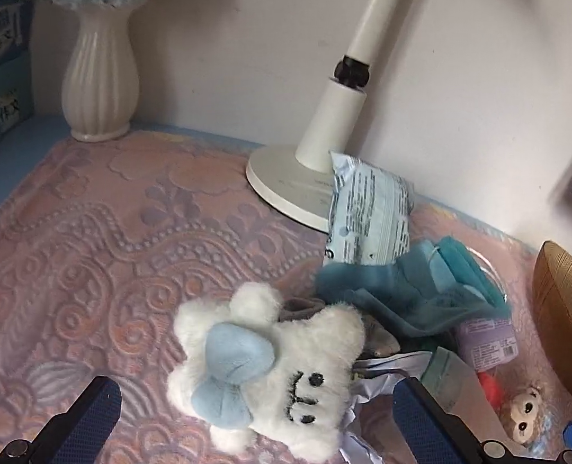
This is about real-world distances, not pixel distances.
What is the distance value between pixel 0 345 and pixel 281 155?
0.31m

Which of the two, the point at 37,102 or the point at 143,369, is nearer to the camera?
the point at 143,369

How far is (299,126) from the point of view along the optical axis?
1.313ft

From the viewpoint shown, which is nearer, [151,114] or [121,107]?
[121,107]

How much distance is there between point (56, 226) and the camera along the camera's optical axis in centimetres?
19.8

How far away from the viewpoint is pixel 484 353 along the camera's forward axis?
0.19 metres

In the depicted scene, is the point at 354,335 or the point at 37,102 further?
the point at 37,102

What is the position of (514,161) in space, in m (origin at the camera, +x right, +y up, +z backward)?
(0.362, 0.127, -0.417)

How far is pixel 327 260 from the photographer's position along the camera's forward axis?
24.4 cm

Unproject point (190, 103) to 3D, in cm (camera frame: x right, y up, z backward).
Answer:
(-11.4, 16.6, -37.5)

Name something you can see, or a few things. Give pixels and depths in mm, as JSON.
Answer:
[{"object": "pale blue packet", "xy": [369, 213], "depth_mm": 254}, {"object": "blue bow", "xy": [240, 354], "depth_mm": 122}, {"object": "pink patterned cloth", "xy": [56, 303], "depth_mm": 157}]

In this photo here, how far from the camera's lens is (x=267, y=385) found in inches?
4.74

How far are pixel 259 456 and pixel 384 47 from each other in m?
0.41

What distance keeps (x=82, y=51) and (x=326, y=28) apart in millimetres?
261

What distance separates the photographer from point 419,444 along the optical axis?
0.08m

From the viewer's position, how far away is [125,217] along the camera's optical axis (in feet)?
0.74

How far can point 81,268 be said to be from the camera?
18.0 centimetres

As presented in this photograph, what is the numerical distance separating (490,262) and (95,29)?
20.58 inches
